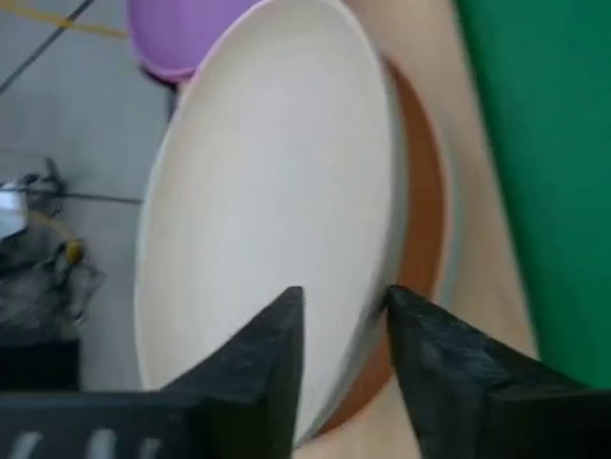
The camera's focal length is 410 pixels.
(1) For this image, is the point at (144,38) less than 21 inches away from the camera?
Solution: Yes.
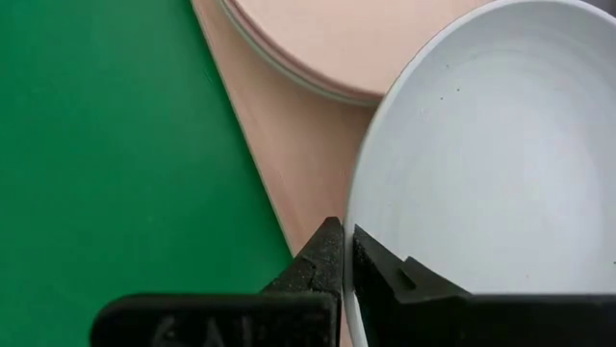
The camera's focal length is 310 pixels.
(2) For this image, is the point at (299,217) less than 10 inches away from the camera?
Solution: Yes.
